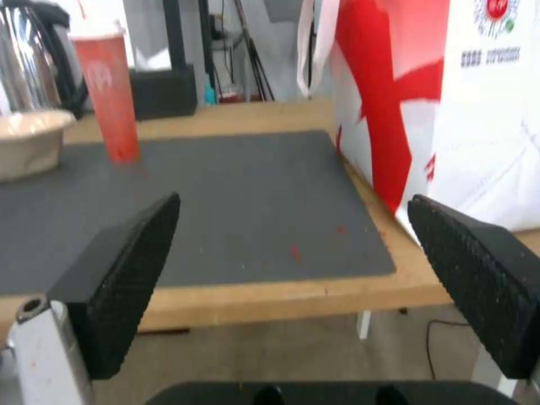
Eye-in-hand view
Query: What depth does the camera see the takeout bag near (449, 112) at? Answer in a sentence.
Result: That's 10.8 inches.
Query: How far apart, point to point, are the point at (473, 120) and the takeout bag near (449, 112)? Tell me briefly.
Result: Looks like 1.0 inches.
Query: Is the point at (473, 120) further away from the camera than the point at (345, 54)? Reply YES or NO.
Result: NO
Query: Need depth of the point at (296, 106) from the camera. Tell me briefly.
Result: Roughly 33.0 inches from the viewpoint.
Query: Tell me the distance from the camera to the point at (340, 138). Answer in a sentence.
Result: It's 18.3 inches away.
